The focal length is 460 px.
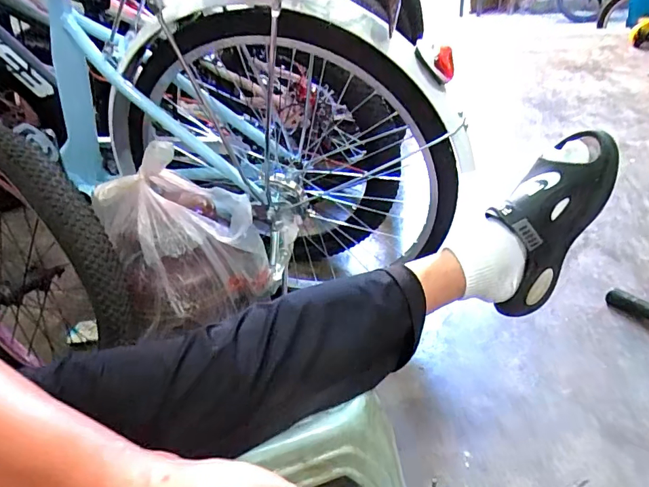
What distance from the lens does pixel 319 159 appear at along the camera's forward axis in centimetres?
82.1

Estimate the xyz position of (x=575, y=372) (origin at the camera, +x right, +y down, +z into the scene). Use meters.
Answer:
(0.428, 0.220, 0.784)

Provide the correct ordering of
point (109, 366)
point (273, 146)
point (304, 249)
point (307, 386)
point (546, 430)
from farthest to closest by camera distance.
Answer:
point (304, 249) > point (273, 146) > point (546, 430) > point (307, 386) > point (109, 366)

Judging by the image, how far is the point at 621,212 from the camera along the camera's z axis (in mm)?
1105

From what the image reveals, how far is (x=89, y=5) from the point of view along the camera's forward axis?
2.729ft

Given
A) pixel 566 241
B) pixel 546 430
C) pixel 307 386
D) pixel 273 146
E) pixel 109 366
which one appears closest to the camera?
pixel 109 366

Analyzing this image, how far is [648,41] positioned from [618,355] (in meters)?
1.918

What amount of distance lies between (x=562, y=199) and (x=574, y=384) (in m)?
0.365

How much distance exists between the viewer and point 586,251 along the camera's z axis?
3.333 feet

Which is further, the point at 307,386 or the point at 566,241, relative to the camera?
the point at 566,241

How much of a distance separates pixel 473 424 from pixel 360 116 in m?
0.552

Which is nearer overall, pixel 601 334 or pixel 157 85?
pixel 157 85

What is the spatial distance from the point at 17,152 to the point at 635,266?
44.45 inches

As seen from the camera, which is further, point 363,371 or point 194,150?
point 194,150

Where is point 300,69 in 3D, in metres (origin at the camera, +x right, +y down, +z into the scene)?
(-0.058, -0.422, 1.114)

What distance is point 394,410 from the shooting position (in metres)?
0.748

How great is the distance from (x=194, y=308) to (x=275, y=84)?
70.9cm

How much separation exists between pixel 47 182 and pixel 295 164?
391 mm

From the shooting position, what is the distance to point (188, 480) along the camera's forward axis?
24.0 centimetres

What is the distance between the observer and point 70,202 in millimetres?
590

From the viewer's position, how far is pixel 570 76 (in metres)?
1.989

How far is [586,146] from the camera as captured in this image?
1.918ft

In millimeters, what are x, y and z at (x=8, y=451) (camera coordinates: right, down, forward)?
(-176, 116, 256)
